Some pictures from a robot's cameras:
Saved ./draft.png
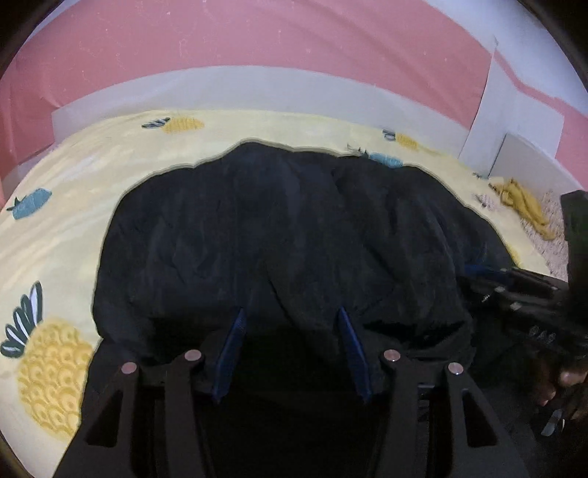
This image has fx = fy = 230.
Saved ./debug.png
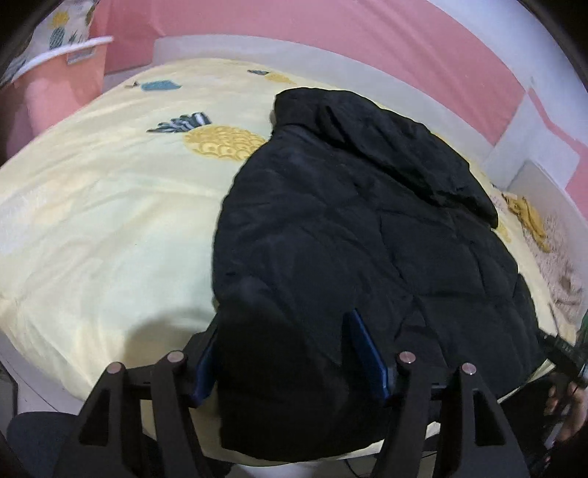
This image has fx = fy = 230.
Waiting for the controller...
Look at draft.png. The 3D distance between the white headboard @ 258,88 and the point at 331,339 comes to 26.6 in.
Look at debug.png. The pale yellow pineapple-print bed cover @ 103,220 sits 5.3 in from the camera.
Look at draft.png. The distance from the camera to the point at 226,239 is 5.2 in.
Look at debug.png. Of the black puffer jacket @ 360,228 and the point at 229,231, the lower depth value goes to the point at 229,231.
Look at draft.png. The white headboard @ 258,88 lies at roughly 20.7 in from the camera.
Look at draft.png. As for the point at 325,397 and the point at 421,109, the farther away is the point at 421,109.
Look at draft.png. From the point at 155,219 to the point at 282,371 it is 5.1 in.
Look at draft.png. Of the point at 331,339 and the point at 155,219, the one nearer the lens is the point at 331,339.
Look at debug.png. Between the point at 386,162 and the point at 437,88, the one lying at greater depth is the point at 437,88.
